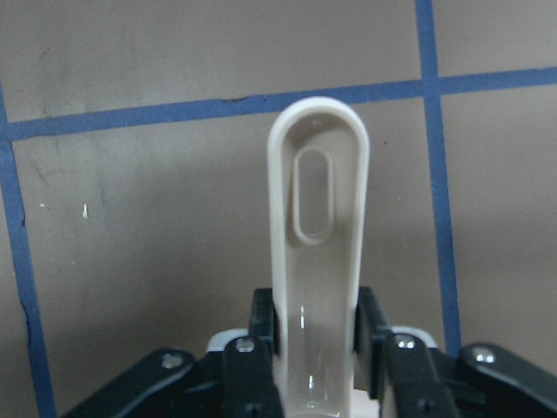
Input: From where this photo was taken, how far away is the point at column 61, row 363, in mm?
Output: 230mm
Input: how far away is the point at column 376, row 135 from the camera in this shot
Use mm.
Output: 230mm
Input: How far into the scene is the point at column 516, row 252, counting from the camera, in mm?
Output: 238mm
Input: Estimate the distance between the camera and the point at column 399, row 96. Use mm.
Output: 229mm
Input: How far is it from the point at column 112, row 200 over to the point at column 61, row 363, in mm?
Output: 98mm
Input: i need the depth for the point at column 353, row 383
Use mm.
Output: 228mm
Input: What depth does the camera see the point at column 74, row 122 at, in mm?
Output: 222mm
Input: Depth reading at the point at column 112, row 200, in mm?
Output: 226mm
